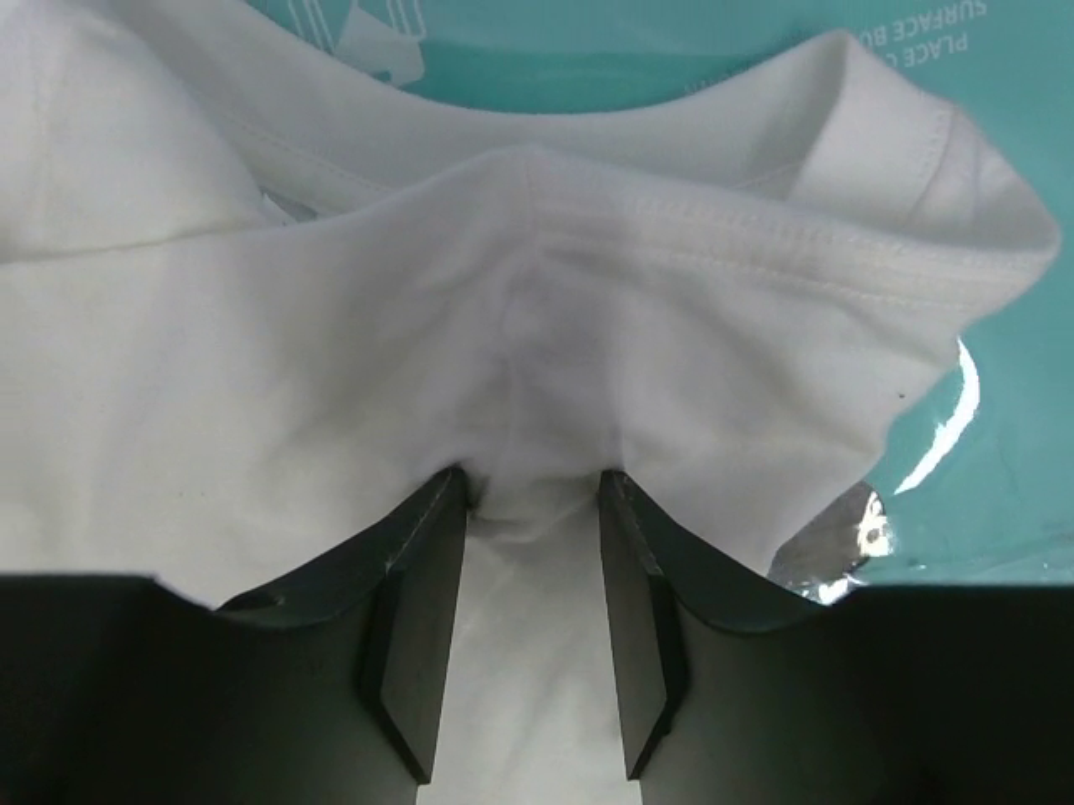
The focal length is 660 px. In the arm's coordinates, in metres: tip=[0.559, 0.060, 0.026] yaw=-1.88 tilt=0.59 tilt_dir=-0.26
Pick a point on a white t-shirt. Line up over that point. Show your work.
White t-shirt: at (698, 292)
Where the gripper would land: (527, 481)
Offset right in the image ≈ 0.034 m
Offset up in the image ≈ 0.044 m
Image right, in the arm's axes = (cos(yaw), sin(yaw)) = (cos(-1.88), sin(-1.88)) = (-0.304, -0.953)
Image up, in the arm's axes = (-sin(yaw), cos(yaw)) = (0.953, -0.304)
Move = offset right × image right + offset up × image up = 0.034 × (-0.304, -0.953) + 0.044 × (0.953, -0.304) = (0.032, -0.046) m
New position = tip + move = (0.559, 0.060) + (0.032, -0.046) = (0.591, 0.014) m
Distance to move = √(0.032² + (-0.046)²) = 0.056 m
Lined up before the move (within 0.02 m)? 0.056 ≥ 0.02, so no
